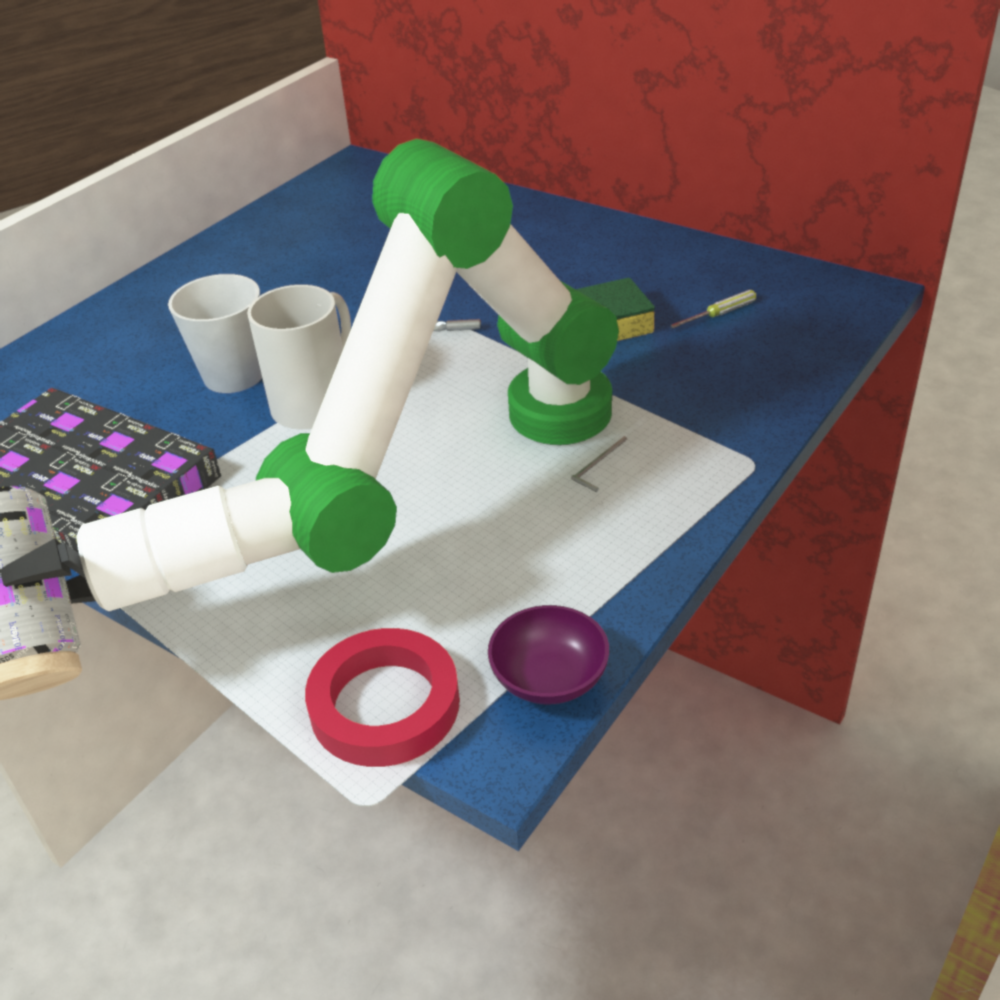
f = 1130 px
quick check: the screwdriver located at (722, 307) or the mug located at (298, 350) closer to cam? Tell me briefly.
The mug.
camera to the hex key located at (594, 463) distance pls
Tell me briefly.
1051 mm.
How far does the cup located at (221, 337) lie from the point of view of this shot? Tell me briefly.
Depth: 1128 mm.
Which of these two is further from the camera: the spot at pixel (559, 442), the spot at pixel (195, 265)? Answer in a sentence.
The spot at pixel (195, 265) lies farther out.
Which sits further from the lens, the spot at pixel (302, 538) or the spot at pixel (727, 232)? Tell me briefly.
The spot at pixel (727, 232), by depth.
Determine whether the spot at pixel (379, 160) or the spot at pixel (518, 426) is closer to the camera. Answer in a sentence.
I'd say the spot at pixel (518, 426).
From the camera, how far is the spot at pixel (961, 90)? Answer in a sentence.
The depth is 1122 mm.
